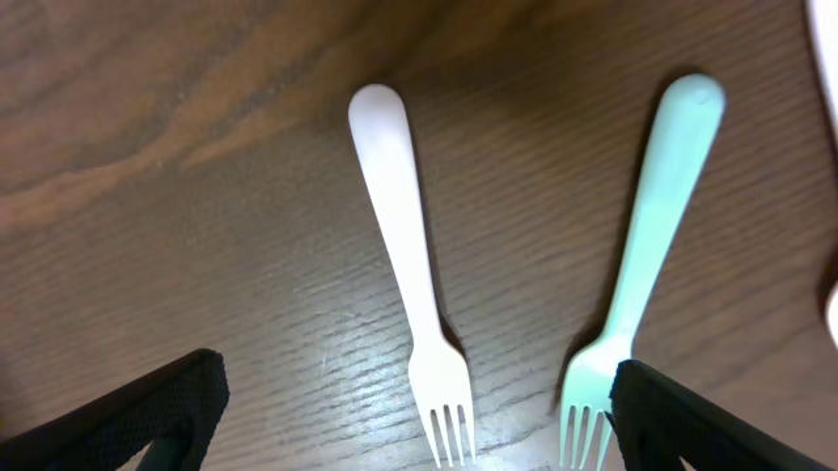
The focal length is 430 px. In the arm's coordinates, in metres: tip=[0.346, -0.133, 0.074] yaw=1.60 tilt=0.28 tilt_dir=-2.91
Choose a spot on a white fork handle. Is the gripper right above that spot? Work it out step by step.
White fork handle: pixel (380, 128)
Going straight down, the gripper lands at: (427, 286)
Offset right in the picture ≈ -0.019 m
Offset up in the picture ≈ 0.064 m
Picture right, in the arm's axes = (cos(yaw), sin(yaw)) = (cos(1.60), sin(1.60)) = (-0.029, 1.000)
Picture up, in the arm's axes = (-sin(yaw), cos(yaw)) = (-1.000, -0.029)
Move = offset right · picture right + offset up · picture up = -0.019 · (-0.029, 1.000) + 0.064 · (-1.000, -0.029) = (-0.063, -0.021) m
Goal = tip + move = (0.346, -0.133) + (-0.063, -0.021) = (0.283, -0.154) m
Length of the move = √((-0.063)² + (-0.021)²) = 0.066 m
Lined up (within 0.02 m)? 0.066 ≥ 0.02, so no
